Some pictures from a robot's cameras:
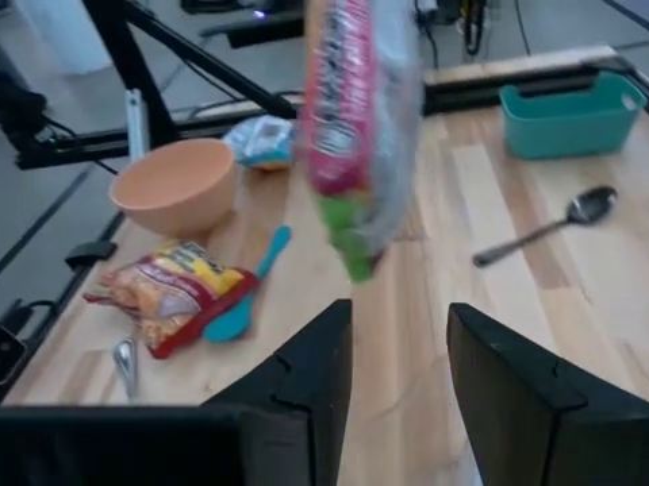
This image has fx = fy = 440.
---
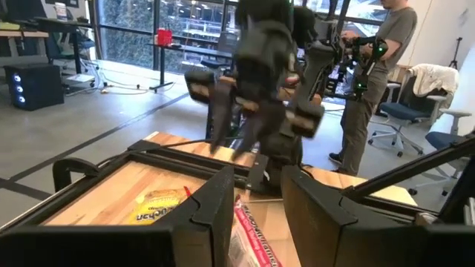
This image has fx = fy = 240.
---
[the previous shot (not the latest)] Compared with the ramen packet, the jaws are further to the right in the image.
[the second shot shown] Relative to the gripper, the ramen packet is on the left.
